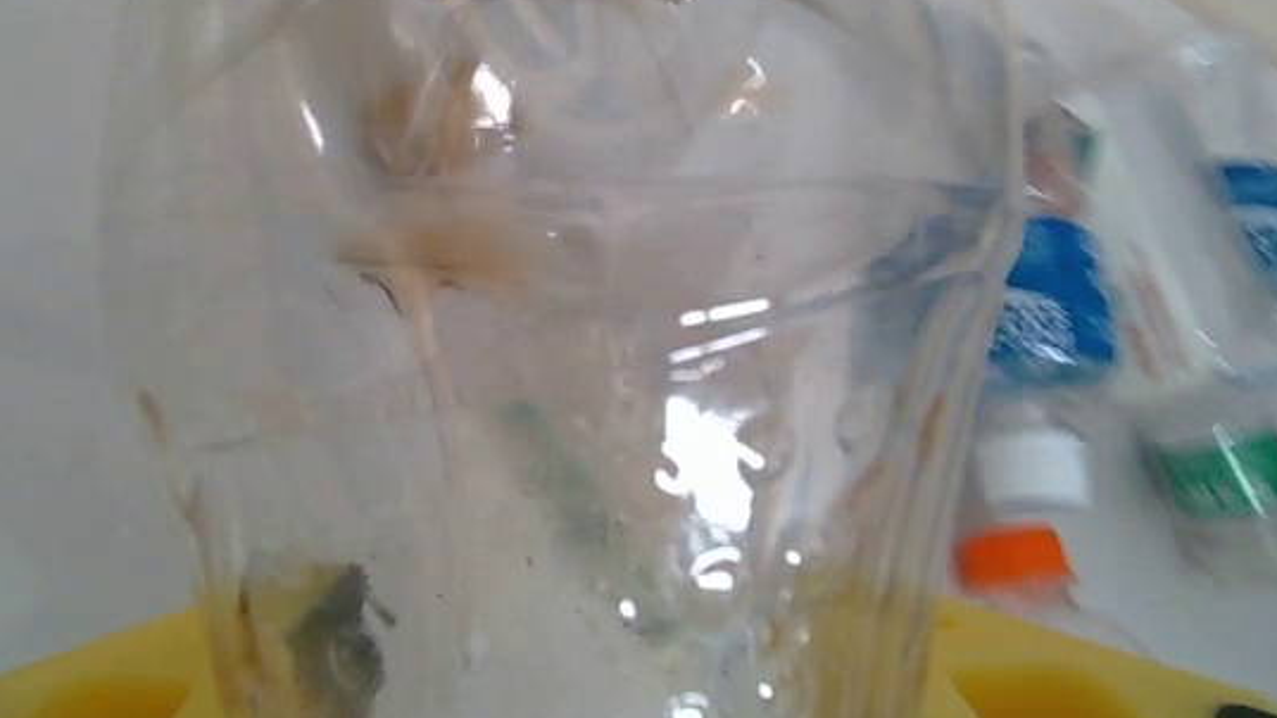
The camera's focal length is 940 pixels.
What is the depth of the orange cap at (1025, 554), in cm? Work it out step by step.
Actual span ≈ 3.2 cm
Edge pixels: (958, 561), (1065, 551)
Span in the image = √((1065 - 958)² + (561 - 551)²) = 107 px
Distance from the camera = focal length × actual span / span in the image = 940 × 3.2 / 107 = 28.1 cm
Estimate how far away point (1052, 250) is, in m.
0.293
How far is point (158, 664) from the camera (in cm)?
7.2
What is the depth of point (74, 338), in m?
0.212
